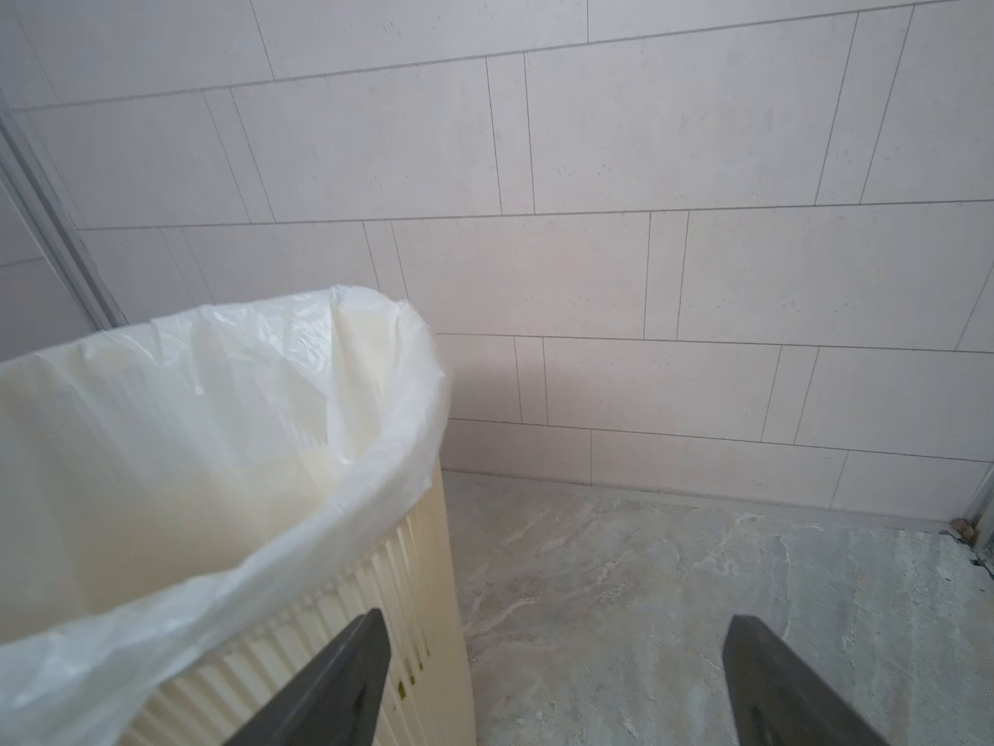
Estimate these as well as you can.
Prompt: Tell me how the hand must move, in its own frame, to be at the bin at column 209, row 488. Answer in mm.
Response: 256 mm left / 106 mm down / 182 mm forward.

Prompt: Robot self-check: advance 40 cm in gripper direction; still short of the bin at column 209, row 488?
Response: No.

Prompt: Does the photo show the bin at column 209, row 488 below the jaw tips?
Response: No.

